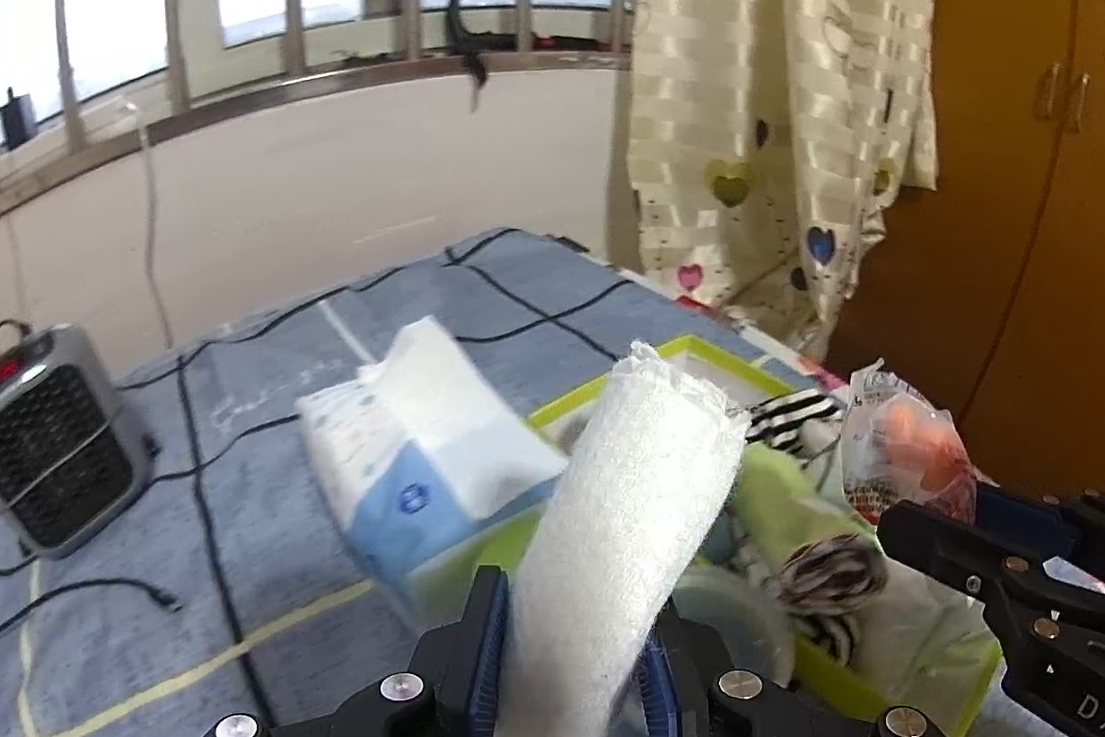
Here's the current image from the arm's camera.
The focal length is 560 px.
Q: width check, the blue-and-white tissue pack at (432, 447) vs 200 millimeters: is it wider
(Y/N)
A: N
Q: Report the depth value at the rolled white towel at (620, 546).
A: 96 millimeters
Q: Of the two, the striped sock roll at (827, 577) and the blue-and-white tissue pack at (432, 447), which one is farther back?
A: the blue-and-white tissue pack
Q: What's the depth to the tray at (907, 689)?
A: 199 millimeters
